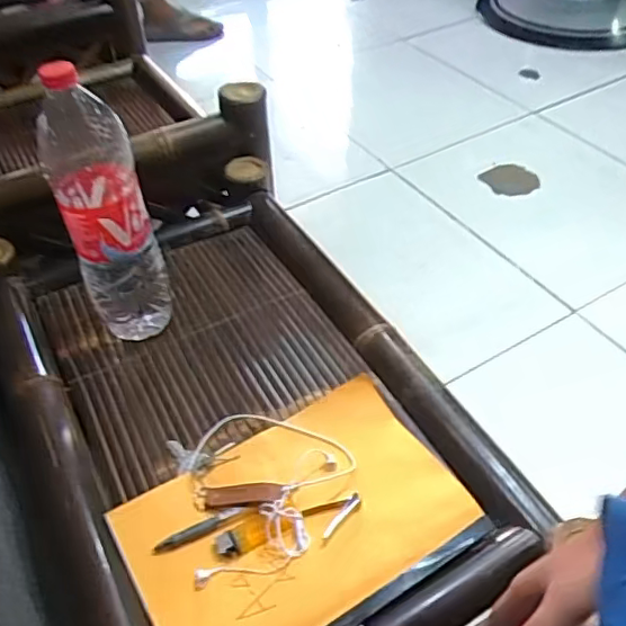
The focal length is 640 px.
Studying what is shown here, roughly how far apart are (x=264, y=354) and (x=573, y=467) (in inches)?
31.10

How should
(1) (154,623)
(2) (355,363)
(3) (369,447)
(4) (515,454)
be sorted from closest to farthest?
1. (1) (154,623)
2. (3) (369,447)
3. (2) (355,363)
4. (4) (515,454)

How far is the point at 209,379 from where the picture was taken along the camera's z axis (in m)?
0.715

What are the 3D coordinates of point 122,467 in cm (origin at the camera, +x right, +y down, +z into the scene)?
(-19.0, 15.4, 63.7)

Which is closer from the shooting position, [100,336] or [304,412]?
[304,412]

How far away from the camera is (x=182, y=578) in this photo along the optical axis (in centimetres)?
55.7

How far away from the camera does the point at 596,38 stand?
2114 millimetres

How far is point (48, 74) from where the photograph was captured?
1.832 ft

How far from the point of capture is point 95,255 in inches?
25.90

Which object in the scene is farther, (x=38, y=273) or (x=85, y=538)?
(x=38, y=273)

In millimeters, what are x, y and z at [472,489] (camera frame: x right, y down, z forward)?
(152, 168, 611)

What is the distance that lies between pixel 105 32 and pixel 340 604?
102.9 cm

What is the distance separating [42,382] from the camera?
694mm

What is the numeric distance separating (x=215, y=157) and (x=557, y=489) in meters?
0.895

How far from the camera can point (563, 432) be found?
125.0 cm

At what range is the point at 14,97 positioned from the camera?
3.631 feet

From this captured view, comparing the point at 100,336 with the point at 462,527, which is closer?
the point at 462,527

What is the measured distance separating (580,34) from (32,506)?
215.5cm

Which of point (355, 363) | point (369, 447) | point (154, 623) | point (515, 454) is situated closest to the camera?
point (154, 623)

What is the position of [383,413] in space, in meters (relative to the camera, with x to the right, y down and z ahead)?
(0.073, 0.104, 0.664)

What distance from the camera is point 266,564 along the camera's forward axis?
1.854 ft

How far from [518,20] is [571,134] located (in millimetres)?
481

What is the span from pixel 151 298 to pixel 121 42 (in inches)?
26.00
